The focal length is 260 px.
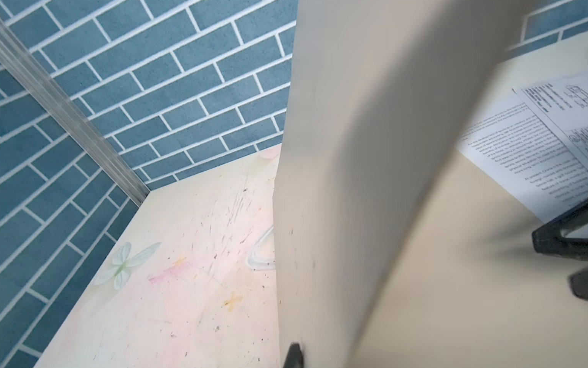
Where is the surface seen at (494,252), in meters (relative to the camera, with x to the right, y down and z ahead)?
(0.174, 0.056, 0.211)

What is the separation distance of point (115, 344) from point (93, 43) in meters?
0.473

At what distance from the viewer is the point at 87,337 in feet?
1.090

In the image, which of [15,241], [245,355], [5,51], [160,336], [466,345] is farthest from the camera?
[5,51]

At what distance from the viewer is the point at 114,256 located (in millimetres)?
461

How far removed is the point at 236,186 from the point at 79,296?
13.37 inches

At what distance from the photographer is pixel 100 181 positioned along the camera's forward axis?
57.2 centimetres

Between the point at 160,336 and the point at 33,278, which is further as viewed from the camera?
the point at 33,278

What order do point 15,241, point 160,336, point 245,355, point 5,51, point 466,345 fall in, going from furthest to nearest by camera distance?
point 5,51
point 15,241
point 160,336
point 245,355
point 466,345

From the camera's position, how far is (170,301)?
32.2 cm

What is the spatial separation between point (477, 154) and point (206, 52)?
1.519 feet

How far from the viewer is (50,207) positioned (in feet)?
1.569

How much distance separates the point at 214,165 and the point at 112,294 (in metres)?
0.321

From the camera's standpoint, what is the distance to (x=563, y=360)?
0.146 meters

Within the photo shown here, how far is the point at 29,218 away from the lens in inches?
17.48

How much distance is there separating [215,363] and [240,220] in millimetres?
187

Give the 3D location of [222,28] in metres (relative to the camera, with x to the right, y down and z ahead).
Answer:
(-0.121, -0.249, 0.466)

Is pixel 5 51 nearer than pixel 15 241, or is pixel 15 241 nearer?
pixel 15 241

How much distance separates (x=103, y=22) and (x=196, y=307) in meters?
0.474

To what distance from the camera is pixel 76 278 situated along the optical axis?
47.4 centimetres

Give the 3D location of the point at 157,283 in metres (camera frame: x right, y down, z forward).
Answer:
(-0.190, 0.131, 0.357)

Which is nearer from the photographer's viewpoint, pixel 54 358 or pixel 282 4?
pixel 54 358

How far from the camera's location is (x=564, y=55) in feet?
1.299
